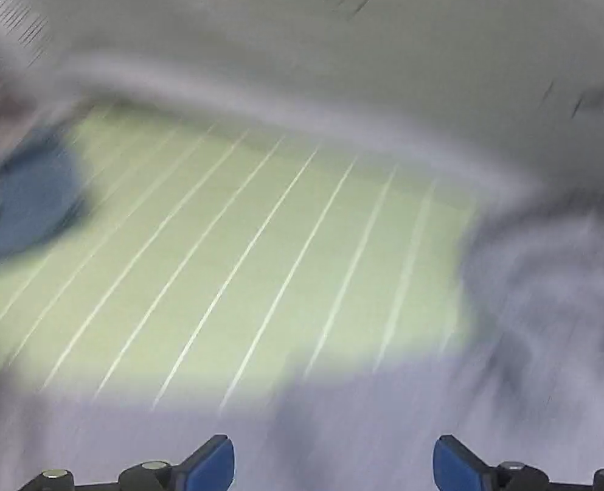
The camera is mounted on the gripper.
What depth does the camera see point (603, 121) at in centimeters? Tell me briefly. It's 29.8 centimetres away.
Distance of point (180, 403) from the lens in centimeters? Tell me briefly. Looks like 24.2 centimetres.
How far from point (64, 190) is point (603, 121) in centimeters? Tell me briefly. About 44.5 centimetres apart.
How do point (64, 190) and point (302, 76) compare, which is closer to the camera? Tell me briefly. Should be point (64, 190).
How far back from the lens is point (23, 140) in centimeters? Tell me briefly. 43.6 centimetres, roughly.
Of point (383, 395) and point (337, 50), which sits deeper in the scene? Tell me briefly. The farther one is point (337, 50).
